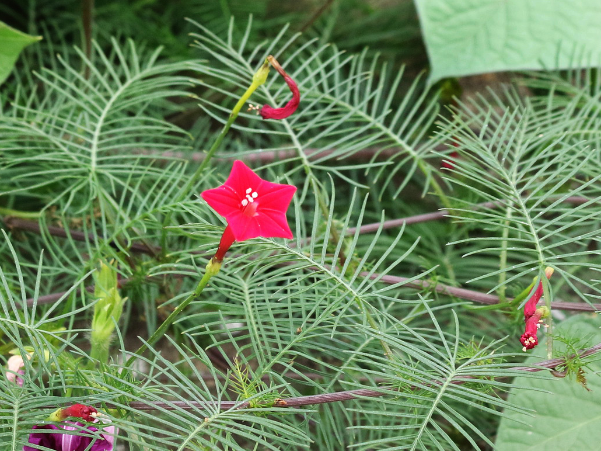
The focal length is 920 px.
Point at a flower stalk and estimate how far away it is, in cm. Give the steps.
Position in the image: (217, 142)
Opposite edges: (161, 255), (269, 55)
Apparent size = √((269 − 161)² + (255 − 55)²) = 227 px
Real size ≈ 5.1 cm
Depth = focal length × real size / apparent size = 920 × 5.1 / 227 = 20.7 cm
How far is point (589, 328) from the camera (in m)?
0.243
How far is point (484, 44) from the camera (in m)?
0.306
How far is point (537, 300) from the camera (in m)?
0.198
